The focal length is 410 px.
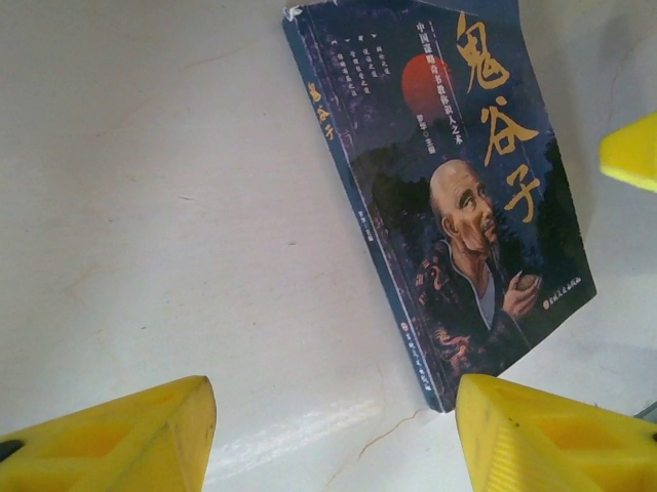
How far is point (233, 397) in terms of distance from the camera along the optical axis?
0.539 ft

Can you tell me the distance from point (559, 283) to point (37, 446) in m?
0.263

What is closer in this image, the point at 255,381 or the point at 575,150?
the point at 255,381

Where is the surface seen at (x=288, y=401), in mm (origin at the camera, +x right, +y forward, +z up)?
(-17, 175, -68)

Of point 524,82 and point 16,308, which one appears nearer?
point 16,308

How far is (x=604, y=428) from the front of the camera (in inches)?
2.60

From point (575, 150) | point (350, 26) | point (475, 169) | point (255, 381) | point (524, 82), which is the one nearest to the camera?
point (255, 381)

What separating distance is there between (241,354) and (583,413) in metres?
0.128

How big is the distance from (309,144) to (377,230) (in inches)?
2.05

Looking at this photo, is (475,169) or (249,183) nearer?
(249,183)

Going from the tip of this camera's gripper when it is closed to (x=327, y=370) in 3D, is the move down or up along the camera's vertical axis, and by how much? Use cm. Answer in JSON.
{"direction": "down", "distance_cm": 2.3}

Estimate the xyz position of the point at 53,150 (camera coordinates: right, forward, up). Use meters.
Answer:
(-0.098, 0.143, 0.034)

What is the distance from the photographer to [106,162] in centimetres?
15.0

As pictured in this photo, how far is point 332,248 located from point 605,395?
0.243m

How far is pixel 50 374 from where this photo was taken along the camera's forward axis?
0.446 ft

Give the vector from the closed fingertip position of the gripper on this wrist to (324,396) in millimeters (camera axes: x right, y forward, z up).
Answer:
(-3, 90, -34)

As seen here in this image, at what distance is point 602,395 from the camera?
11.23 inches

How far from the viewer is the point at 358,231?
201 millimetres

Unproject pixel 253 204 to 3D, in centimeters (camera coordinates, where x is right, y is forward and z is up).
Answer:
(-3.3, 17.6, 1.8)

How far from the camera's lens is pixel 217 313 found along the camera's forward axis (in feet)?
0.539

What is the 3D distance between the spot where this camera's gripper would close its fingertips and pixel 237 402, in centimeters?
8.6

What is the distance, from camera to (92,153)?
149 mm

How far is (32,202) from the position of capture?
0.454ft

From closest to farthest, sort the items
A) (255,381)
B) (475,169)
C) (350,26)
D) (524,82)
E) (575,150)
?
(255,381) → (350,26) → (475,169) → (524,82) → (575,150)

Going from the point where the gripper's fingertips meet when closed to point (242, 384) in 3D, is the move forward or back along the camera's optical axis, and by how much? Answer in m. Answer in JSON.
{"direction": "forward", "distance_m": 0.073}

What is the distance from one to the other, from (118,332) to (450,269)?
0.506ft

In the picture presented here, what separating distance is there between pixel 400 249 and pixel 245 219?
7.5 cm
